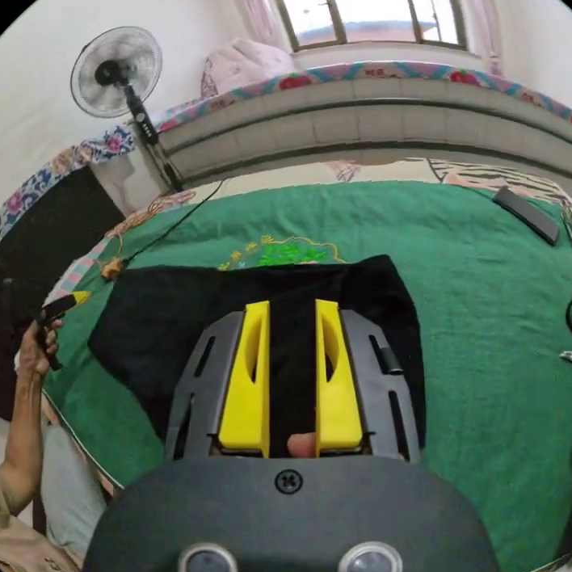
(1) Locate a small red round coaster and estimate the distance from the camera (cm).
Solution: The camera can't see the small red round coaster from here.
(2) I need to know which is nearer the camera, the point at (317, 128) or the point at (437, 290). Tell me briefly.
Solution: That would be the point at (437, 290).
